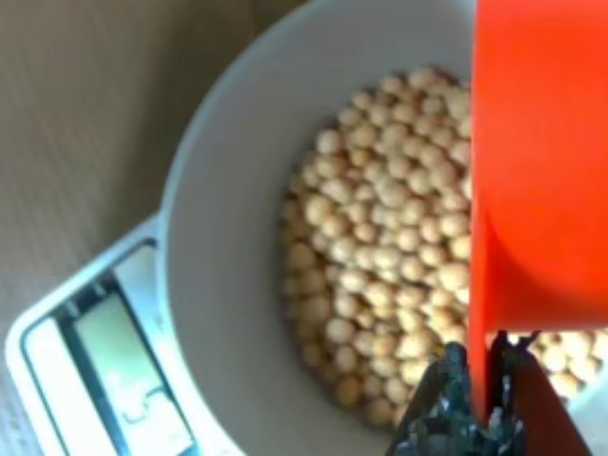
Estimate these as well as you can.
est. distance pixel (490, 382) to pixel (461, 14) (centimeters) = 10.8
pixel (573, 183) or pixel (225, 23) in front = pixel (573, 183)
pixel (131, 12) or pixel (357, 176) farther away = pixel (131, 12)
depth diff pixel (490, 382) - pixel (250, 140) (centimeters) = -9.4
